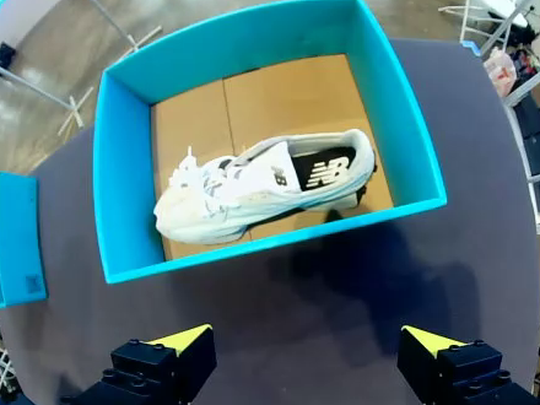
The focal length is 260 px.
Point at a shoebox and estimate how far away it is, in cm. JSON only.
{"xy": [266, 82], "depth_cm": 35.9}
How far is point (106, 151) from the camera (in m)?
0.240
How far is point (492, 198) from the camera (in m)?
0.364
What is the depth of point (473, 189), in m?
0.364
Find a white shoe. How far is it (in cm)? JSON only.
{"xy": [253, 188], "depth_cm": 25.4}
